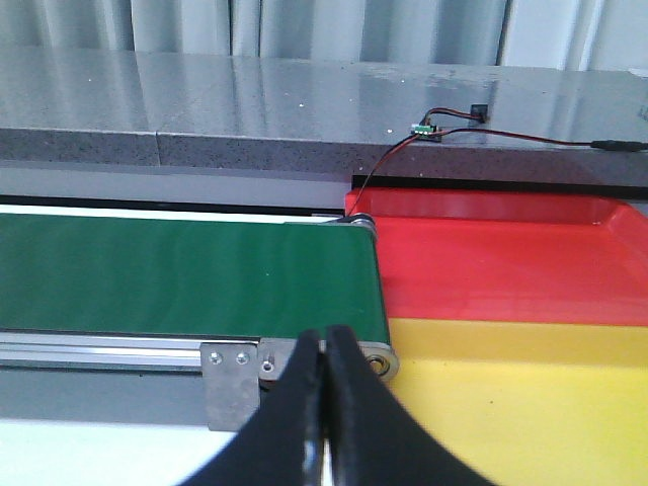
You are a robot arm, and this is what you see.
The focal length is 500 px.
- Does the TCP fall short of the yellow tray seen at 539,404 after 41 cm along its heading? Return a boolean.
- False
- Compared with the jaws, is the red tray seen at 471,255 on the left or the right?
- Right.
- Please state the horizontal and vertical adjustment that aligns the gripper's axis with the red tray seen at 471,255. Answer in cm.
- Right 15.2 cm; down 13.7 cm.
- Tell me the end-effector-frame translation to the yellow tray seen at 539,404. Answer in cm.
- Right 14.3 cm; down 15.7 cm; forward 17.9 cm.
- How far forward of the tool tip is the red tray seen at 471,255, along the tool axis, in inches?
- 15.2 in.
